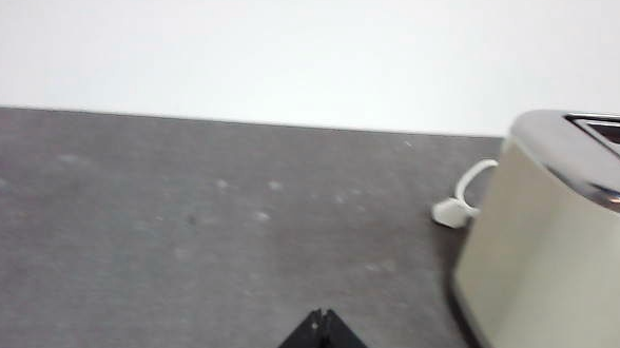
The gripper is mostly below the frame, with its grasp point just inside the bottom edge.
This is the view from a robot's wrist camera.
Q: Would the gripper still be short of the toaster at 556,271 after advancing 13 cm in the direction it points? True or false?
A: True
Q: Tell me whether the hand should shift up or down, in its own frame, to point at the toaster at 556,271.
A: Down
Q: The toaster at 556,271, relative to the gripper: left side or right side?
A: Right
